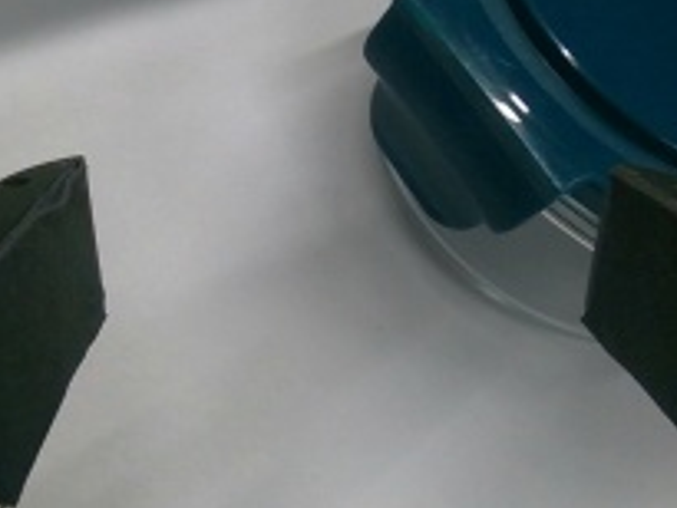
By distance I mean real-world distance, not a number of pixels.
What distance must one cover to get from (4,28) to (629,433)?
0.195 meters

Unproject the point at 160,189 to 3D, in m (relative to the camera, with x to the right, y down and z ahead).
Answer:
(-0.045, -0.016, 0.178)

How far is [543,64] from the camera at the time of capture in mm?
143

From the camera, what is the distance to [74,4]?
0.646 ft

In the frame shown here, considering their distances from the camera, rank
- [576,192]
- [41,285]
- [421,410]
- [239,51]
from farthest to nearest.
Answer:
1. [239,51]
2. [421,410]
3. [576,192]
4. [41,285]

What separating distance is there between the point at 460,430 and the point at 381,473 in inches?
0.92

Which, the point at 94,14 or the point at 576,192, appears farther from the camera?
the point at 94,14

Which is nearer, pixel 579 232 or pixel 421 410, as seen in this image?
pixel 579 232

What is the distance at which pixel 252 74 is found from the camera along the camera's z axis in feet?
0.676

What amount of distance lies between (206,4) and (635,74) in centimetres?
12.7

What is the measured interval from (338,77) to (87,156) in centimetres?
8.0

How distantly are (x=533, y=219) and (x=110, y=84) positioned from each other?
0.117m

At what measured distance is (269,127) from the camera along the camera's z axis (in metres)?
0.198

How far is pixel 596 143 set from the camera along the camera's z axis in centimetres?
13.5

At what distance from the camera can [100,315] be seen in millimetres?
106

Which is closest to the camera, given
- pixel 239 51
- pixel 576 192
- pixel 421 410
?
pixel 576 192

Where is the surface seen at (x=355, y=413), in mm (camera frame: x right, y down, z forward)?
(4, 36, 166)

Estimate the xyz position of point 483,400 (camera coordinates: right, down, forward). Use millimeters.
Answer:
(35, 36, 178)

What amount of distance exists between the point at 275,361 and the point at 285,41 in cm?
10.3

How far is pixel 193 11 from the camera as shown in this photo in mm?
210

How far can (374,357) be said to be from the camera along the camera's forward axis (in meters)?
0.175

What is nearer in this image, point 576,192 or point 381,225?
point 576,192

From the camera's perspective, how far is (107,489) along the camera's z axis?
141 millimetres
